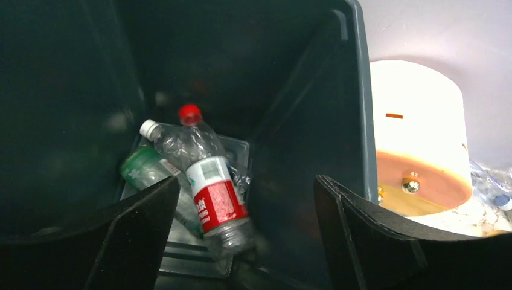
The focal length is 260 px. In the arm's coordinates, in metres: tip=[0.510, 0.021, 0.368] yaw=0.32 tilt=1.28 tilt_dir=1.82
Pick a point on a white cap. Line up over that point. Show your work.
White cap: at (150, 125)
Spot straight below the gripper: (211, 223)
Gap right in the image ≈ -0.108 m
Gap up in the image ≈ 0.166 m
Image right, in the arm's axes = (cos(yaw), sin(yaw)) = (cos(0.32), sin(0.32)) = (0.949, 0.315)
Image up, in the arm's axes = (-sin(yaw), cos(yaw)) = (-0.315, 0.949)
Move = gap right × image right + gap up × image up = -0.108 × (0.949, 0.315) + 0.166 × (-0.315, 0.949) = (-0.155, 0.124) m
Target = tip + move = (0.510, 0.021) + (-0.155, 0.124) = (0.355, 0.145) m
Length of the move = √((-0.155)² + 0.124²) = 0.198 m
Lined up already (within 0.02 m)? 0.198 ≥ 0.02, so no
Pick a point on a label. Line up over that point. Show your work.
Label: at (219, 206)
Spot straight below the gripper: (211, 223)
Gap right in the image ≈ 0.009 m
Gap up in the image ≈ 0.021 m
Image right, in the arm's axes = (cos(yaw), sin(yaw)) = (cos(0.32), sin(0.32)) = (0.949, 0.315)
Image up, in the arm's axes = (-sin(yaw), cos(yaw)) = (-0.315, 0.949)
Move = gap right × image right + gap up × image up = 0.009 × (0.949, 0.315) + 0.021 × (-0.315, 0.949) = (0.002, 0.023) m
Target = tip + move = (0.510, 0.021) + (0.002, 0.023) = (0.512, 0.044) m
Length of the move = √(0.002² + 0.023²) = 0.023 m
Lined up already (within 0.02 m)? 0.023 ≥ 0.02, so no
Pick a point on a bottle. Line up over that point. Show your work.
Bottle: at (200, 154)
Spot straight below the gripper: (211, 223)
Gap right in the image ≈ -0.022 m
Gap up in the image ≈ 0.099 m
Image right, in the arm's axes = (cos(yaw), sin(yaw)) = (cos(0.32), sin(0.32)) = (0.949, 0.315)
Image up, in the arm's axes = (-sin(yaw), cos(yaw)) = (-0.315, 0.949)
Move = gap right × image right + gap up × image up = -0.022 × (0.949, 0.315) + 0.099 × (-0.315, 0.949) = (-0.052, 0.087) m
Target = tip + move = (0.510, 0.021) + (-0.052, 0.087) = (0.458, 0.108) m
Length of the move = √((-0.052)² + 0.087²) = 0.101 m
Lined up already (within 0.02 m)? 0.101 ≥ 0.02, so no
